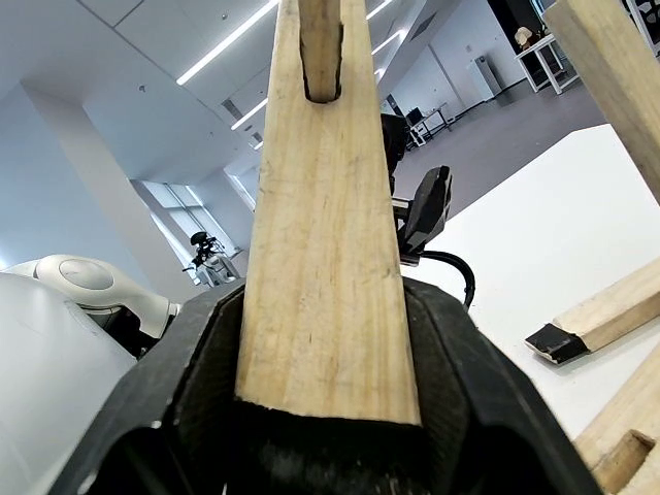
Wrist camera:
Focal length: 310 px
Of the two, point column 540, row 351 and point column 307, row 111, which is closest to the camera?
Point column 307, row 111

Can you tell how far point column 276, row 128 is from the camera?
About 9.9 centimeters

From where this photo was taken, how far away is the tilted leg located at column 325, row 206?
About 8.8 centimeters

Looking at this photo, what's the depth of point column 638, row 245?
About 30.5 centimeters

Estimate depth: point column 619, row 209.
About 36.7 centimeters

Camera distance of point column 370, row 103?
About 10.1 centimeters

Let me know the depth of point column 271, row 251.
About 8.3 centimeters

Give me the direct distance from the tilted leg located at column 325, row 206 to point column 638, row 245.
About 37.5 centimeters

